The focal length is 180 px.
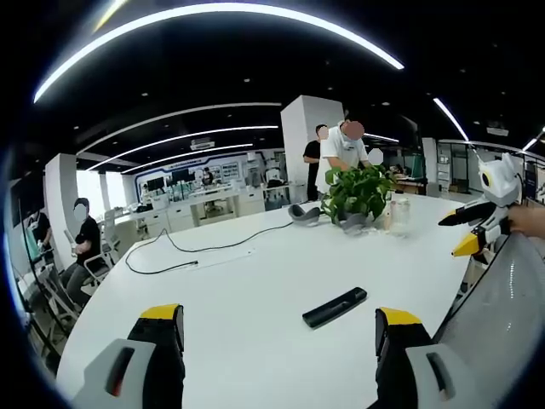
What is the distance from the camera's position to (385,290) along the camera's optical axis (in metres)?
0.348

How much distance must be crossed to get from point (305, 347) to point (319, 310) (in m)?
0.086

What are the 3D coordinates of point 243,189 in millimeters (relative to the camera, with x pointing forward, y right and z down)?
(2898, -652, -523)

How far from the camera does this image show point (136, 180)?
434.5 cm

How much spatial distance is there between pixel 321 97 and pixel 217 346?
382.6 cm

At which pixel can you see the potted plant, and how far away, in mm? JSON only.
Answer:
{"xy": [358, 192], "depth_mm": 723}

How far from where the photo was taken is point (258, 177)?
3331 millimetres

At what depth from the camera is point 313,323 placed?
290 mm

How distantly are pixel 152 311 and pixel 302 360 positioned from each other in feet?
0.818

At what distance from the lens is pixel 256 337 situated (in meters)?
0.279

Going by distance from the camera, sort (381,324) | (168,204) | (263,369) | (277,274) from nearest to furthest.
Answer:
(381,324) → (263,369) → (277,274) → (168,204)

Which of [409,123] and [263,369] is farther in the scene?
[409,123]

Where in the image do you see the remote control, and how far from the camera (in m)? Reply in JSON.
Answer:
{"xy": [335, 306], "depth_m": 0.321}

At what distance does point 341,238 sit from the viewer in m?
0.670

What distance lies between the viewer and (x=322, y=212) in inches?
39.96

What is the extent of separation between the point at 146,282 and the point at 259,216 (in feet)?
2.583

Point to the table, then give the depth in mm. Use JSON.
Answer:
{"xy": [255, 281], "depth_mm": 464}

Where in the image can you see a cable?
(204, 247)

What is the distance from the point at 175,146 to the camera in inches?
174.58

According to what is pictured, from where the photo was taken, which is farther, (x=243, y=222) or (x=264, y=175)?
(x=264, y=175)

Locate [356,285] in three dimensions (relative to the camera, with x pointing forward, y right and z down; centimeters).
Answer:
(38.8, 17.8, 15.6)
